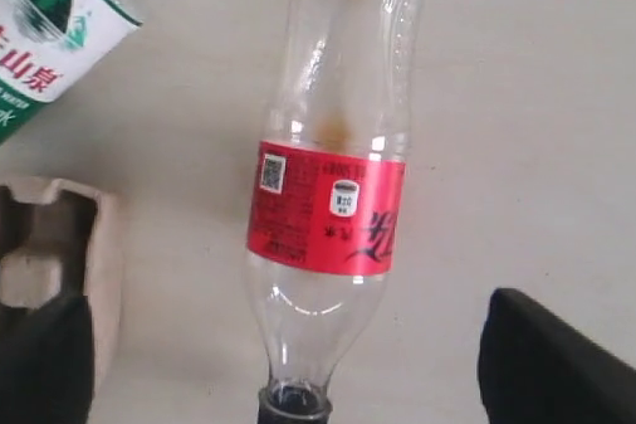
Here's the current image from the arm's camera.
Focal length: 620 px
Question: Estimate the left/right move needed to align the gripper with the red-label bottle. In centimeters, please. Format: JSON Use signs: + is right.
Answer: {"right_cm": 1.5}

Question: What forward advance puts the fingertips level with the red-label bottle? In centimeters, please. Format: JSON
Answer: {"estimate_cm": 10.9}

